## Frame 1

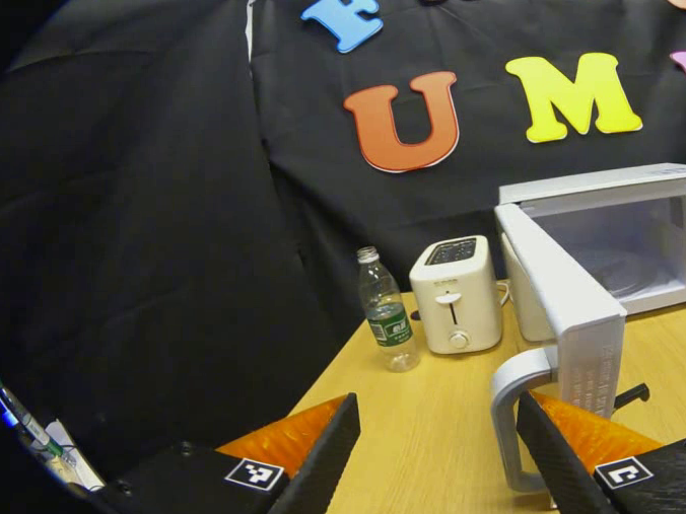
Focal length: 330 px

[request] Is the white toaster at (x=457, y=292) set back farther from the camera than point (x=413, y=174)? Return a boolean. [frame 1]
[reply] false
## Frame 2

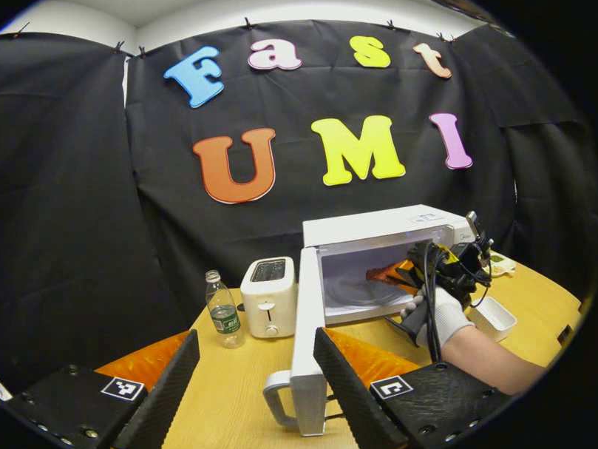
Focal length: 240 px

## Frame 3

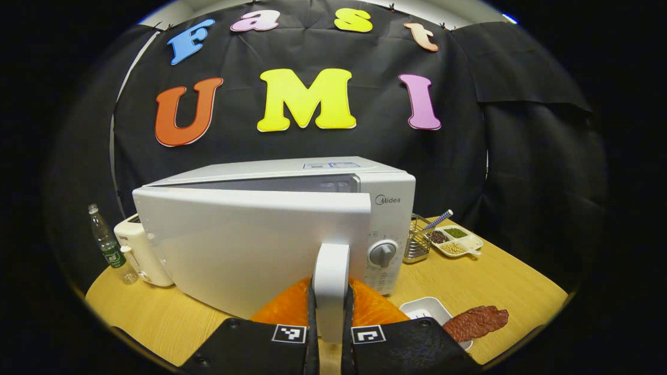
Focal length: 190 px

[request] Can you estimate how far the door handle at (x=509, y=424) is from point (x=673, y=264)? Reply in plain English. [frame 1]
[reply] The direct distance between point (x=673, y=264) and the door handle at (x=509, y=424) works out to 18.2 inches.
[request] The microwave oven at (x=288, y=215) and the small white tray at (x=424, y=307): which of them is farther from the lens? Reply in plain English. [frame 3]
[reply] Out of the microwave oven at (x=288, y=215) and the small white tray at (x=424, y=307), the one further from the camera is the small white tray.
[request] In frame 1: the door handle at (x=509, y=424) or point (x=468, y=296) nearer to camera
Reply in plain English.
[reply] Of the door handle at (x=509, y=424) and point (x=468, y=296), the shallower in depth is the door handle at (x=509, y=424).
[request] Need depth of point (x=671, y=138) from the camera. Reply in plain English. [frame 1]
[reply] Point (x=671, y=138) has a depth from the camera of 18.1 inches.
